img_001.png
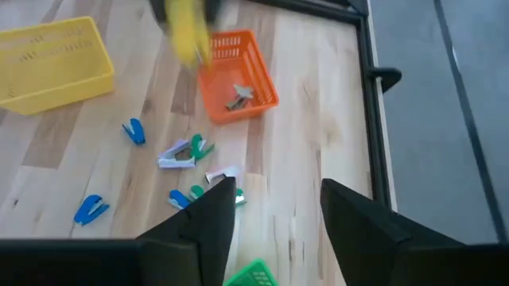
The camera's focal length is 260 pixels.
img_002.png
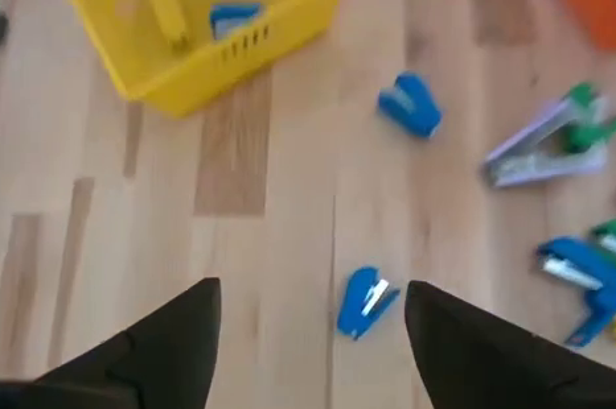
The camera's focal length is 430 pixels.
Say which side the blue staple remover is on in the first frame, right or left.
Left.
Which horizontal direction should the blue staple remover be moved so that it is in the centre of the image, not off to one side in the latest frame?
Left.
